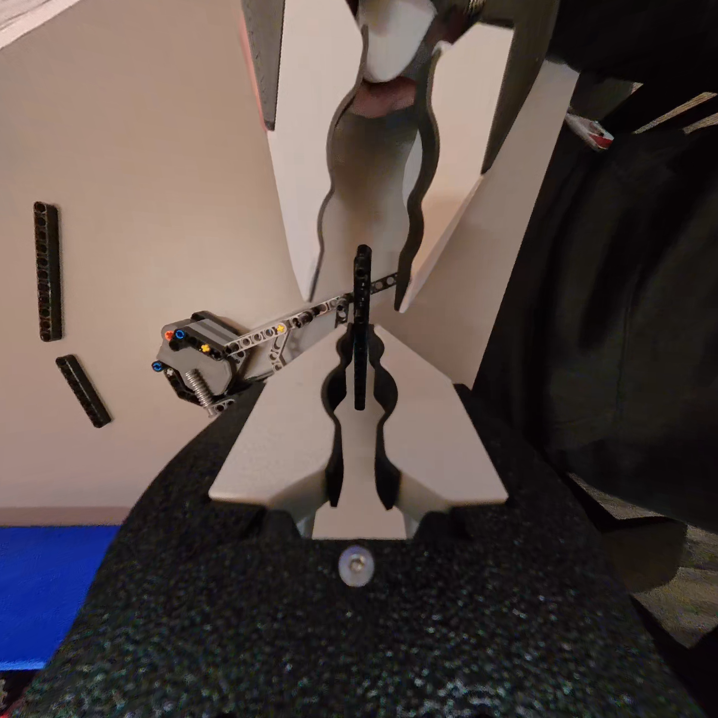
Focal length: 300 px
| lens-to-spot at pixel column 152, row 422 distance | 22.8 centimetres |
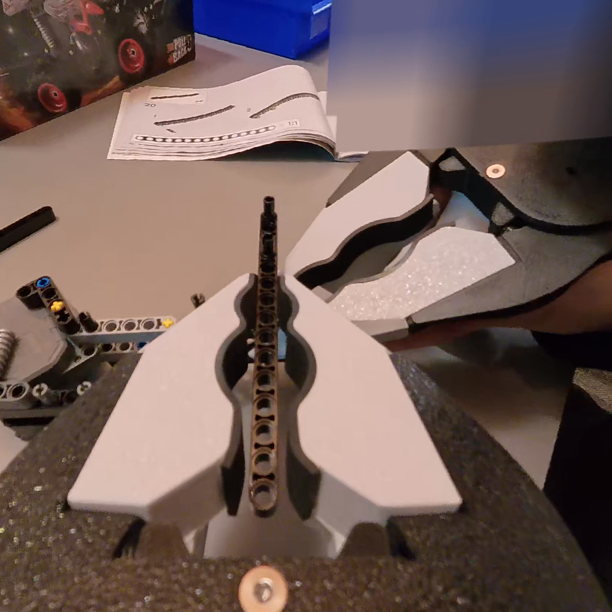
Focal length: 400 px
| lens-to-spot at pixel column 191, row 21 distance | 43.2 centimetres |
